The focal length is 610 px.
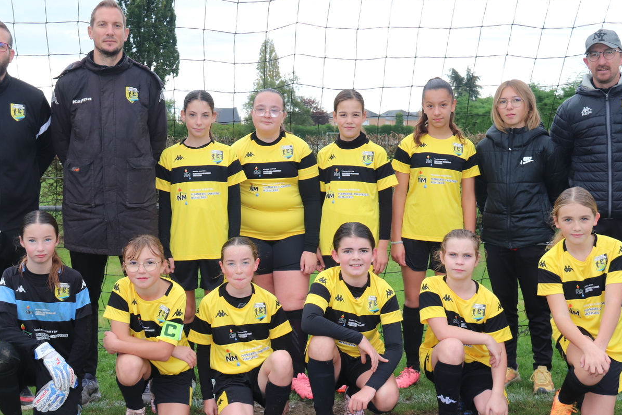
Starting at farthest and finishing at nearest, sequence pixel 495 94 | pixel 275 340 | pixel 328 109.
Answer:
pixel 328 109 > pixel 495 94 > pixel 275 340

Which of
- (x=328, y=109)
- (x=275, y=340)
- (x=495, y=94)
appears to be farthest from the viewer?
(x=328, y=109)

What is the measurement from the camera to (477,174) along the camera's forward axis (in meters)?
3.95

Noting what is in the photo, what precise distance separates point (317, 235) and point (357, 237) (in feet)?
1.82

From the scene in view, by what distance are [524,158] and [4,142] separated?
3.19 metres

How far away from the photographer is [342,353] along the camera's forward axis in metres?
3.38

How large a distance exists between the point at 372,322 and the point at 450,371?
0.48 metres

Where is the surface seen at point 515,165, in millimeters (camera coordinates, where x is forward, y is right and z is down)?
(3878, 1293, -262)

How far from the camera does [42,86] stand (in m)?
4.66

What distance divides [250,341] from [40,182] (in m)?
1.72

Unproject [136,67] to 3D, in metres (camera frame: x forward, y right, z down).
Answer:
(3.75, -1.07, -0.86)

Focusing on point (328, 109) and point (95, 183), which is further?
point (328, 109)

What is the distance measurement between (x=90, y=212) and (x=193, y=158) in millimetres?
689

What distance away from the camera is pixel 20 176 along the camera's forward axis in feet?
11.9

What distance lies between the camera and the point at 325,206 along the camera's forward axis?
3.83 metres

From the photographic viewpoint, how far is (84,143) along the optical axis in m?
3.58

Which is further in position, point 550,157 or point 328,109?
point 328,109

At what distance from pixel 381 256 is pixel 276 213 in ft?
2.33

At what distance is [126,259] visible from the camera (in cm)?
323

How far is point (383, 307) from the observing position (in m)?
3.30

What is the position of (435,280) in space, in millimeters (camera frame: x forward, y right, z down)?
(3445, 710, 413)

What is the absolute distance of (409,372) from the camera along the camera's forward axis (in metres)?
4.02
